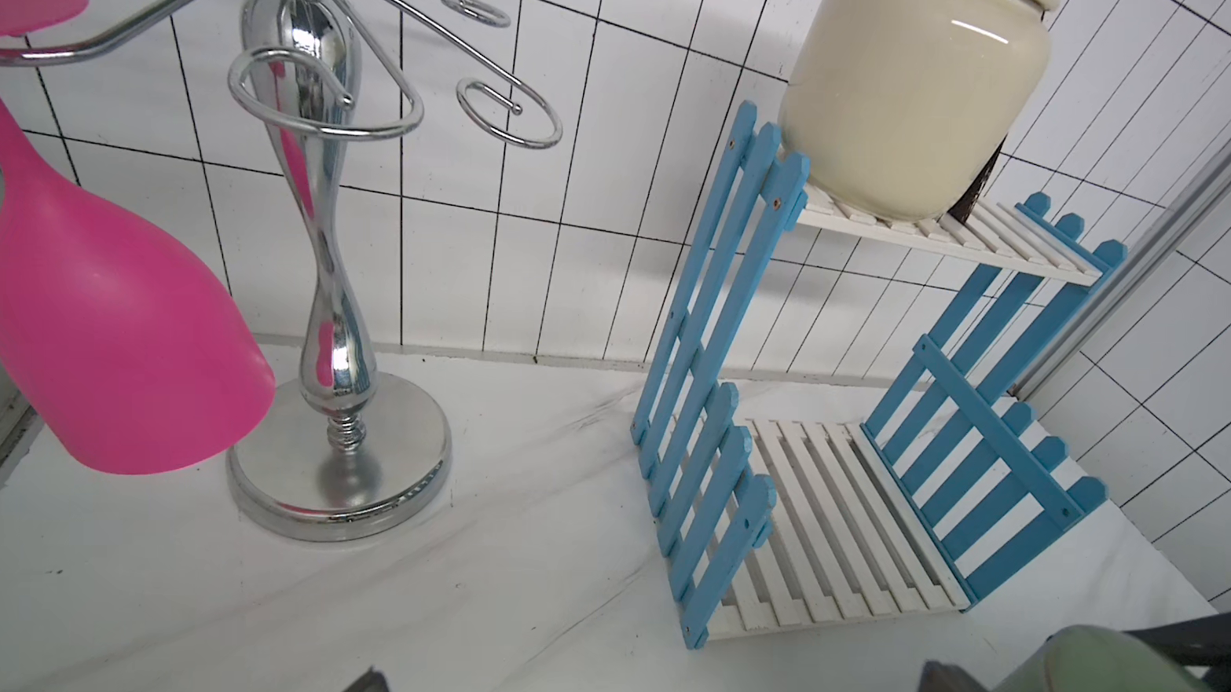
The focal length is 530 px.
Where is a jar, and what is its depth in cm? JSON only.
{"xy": [928, 45], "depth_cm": 25.2}
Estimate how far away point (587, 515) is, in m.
0.438
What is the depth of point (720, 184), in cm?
36.1
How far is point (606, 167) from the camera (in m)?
0.475
